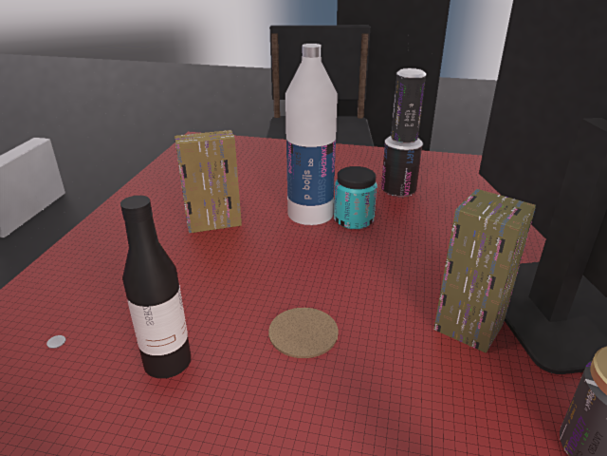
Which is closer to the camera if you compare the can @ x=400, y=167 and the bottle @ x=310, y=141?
the bottle
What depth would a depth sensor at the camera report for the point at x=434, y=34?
approximately 2223mm
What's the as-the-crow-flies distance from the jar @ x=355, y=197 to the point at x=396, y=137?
approximately 183mm
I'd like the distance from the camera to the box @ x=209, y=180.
approximately 856mm
